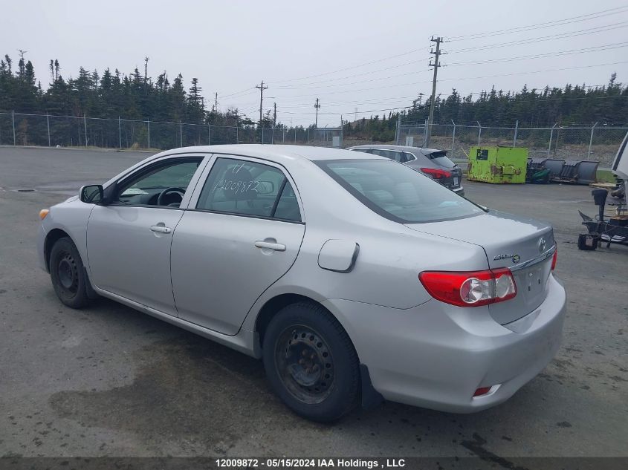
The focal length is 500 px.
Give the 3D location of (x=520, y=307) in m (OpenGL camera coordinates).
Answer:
(1.13, -0.40, -2.76)

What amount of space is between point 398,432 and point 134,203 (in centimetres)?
276

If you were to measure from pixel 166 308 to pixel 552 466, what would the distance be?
274 cm

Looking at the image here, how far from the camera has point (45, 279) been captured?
5637 millimetres

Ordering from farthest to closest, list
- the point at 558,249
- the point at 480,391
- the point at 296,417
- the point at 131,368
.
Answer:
the point at 558,249
the point at 131,368
the point at 296,417
the point at 480,391

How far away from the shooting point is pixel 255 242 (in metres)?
3.17

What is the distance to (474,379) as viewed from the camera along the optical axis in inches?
96.8

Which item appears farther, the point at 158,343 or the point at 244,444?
the point at 158,343

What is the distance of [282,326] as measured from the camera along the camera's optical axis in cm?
303

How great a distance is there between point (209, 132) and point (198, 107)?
18.2 m

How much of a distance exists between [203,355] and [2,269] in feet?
11.5

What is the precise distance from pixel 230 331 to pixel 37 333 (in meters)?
1.91

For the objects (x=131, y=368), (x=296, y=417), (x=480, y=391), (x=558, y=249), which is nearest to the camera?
(x=480, y=391)

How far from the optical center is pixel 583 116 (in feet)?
175

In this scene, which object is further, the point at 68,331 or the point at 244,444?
the point at 68,331

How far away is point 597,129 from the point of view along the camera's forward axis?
88.0 feet

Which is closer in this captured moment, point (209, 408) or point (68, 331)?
point (209, 408)

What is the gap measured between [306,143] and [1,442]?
3663 centimetres

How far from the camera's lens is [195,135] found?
4309cm

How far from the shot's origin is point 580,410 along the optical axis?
3.26 metres

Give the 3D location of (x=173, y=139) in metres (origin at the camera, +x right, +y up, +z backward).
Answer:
(-12.05, 8.23, -43.09)

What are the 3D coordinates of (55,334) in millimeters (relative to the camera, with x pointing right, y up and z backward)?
(-2149, -827, -4172)

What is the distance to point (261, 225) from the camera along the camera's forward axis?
127 inches
